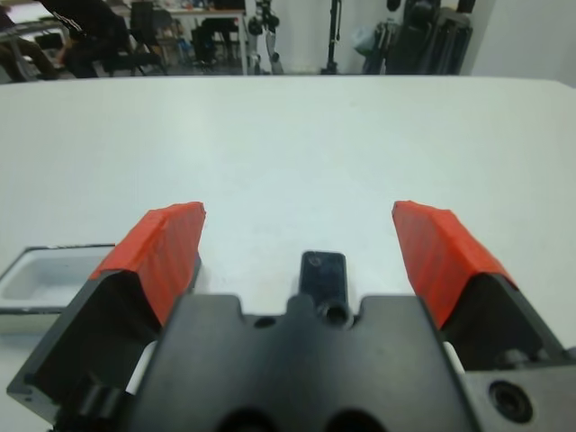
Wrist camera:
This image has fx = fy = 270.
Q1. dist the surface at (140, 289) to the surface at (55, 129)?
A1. 430 millimeters

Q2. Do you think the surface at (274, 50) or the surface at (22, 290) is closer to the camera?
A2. the surface at (22, 290)

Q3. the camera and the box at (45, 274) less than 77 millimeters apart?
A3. no

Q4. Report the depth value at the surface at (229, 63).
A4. 3047 millimeters

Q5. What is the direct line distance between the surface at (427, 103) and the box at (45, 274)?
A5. 508 millimeters

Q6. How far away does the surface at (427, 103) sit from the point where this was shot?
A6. 431 millimeters

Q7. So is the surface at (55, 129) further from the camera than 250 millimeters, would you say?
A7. yes

